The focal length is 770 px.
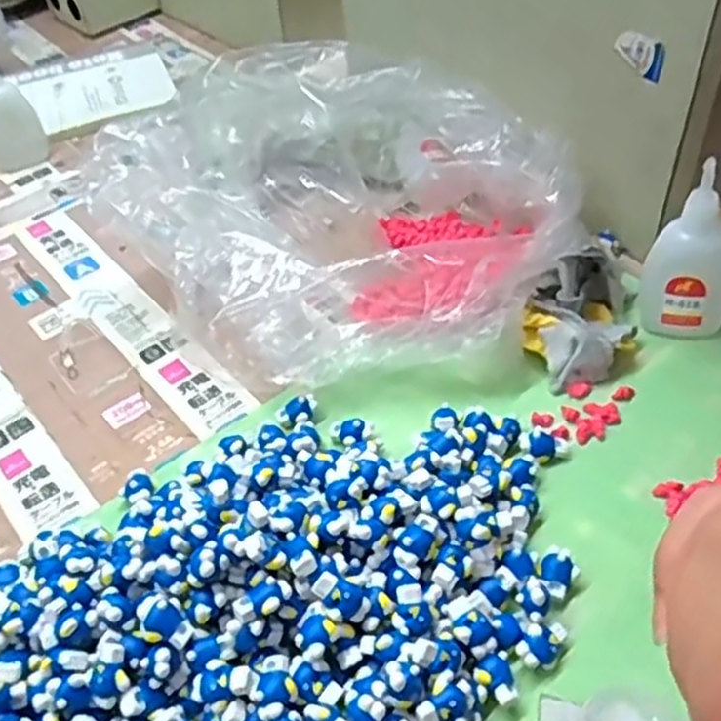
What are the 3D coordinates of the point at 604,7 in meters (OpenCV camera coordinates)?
(0.130, -0.188, 0.414)

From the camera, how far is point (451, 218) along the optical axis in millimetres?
490

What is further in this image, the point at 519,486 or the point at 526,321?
the point at 526,321

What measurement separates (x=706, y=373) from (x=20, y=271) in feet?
1.39

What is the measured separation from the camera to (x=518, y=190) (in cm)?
46.8

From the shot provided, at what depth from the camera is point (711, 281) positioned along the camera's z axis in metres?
0.39

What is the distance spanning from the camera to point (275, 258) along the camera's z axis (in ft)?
1.30

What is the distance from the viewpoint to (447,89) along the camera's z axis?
1.573 feet

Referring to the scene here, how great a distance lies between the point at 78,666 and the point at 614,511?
0.763 ft

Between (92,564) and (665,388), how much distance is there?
11.21 inches

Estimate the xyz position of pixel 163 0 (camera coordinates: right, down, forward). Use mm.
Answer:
(-202, -368, 794)

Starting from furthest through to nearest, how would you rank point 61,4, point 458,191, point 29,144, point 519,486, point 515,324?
point 61,4 > point 29,144 > point 458,191 > point 515,324 > point 519,486

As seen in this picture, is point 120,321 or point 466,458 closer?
point 466,458

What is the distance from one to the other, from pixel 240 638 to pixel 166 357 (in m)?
0.20

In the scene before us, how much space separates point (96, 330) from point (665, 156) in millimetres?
339

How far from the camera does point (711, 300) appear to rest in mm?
396

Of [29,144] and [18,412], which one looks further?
[29,144]

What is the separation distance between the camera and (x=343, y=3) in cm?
58.3

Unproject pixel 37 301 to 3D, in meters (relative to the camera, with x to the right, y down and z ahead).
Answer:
(-0.204, -0.037, 0.485)

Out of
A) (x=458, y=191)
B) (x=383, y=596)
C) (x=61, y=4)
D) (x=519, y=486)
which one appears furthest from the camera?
(x=61, y=4)

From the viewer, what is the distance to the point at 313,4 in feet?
2.01

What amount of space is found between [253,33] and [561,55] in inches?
16.79

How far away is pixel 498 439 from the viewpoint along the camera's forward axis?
0.36 metres
